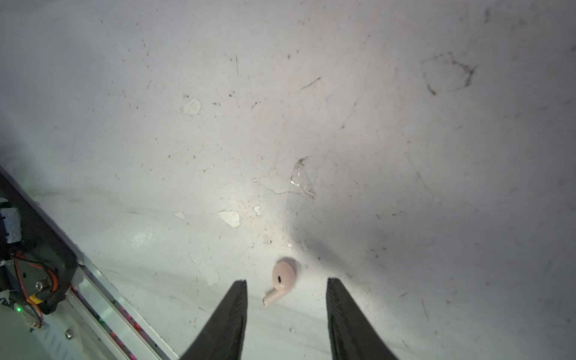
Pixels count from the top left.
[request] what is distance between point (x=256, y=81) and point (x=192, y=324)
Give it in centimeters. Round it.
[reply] 18 centimeters
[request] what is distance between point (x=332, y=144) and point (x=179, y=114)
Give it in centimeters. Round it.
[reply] 12 centimeters
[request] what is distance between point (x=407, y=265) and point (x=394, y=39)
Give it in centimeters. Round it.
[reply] 12 centimeters
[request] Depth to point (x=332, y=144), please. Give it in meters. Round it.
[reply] 0.13 meters
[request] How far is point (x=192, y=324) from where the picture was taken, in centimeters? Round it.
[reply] 16 centimeters
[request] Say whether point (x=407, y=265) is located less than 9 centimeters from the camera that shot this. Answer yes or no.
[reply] no
